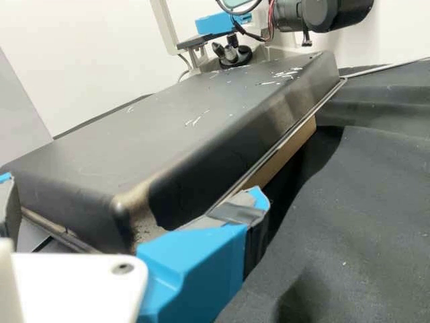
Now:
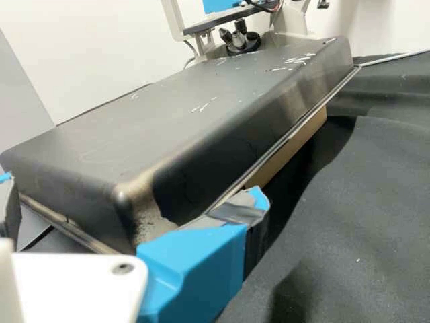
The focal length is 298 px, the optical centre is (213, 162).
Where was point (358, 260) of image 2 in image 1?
[344, 263]
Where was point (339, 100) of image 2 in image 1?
[328, 110]
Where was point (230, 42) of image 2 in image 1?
[223, 55]
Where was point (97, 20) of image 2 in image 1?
[92, 34]
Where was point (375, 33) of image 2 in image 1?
[361, 45]
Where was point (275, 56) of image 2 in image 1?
[264, 70]
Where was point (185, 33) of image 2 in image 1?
[178, 48]
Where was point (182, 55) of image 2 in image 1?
[177, 67]
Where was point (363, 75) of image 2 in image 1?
[349, 86]
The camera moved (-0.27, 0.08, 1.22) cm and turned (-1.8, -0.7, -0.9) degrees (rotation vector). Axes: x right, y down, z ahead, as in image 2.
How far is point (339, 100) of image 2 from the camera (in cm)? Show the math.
In image 1: (328, 110)
Lens distortion: small
Without the rotation = (328, 110) rotated by (1.8, 0.7, 0.9) degrees = (334, 102)
Parallax in x = 334 - 339 = -5 px, too small to triangulate
Depth ≈ 47.6 cm
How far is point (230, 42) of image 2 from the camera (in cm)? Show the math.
In image 1: (223, 55)
Lens distortion: small
Without the rotation = (223, 55) rotated by (1.8, 0.7, 0.9) degrees = (229, 44)
Parallax in y = 44 - 42 = 2 px, too small to triangulate
Depth ≈ 58.8 cm
